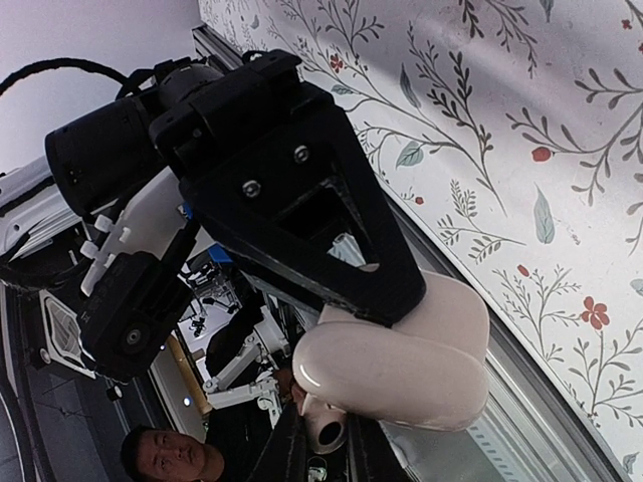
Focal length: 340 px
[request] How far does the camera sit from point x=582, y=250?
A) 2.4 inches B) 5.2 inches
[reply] B) 5.2 inches
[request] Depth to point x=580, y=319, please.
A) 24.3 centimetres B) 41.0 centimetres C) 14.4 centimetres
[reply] C) 14.4 centimetres
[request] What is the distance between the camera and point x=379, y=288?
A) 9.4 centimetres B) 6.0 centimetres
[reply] A) 9.4 centimetres
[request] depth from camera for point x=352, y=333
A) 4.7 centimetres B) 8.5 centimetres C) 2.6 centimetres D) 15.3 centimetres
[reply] B) 8.5 centimetres
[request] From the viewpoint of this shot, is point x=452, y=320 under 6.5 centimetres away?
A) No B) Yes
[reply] A) No
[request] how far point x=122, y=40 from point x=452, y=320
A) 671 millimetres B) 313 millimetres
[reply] A) 671 millimetres
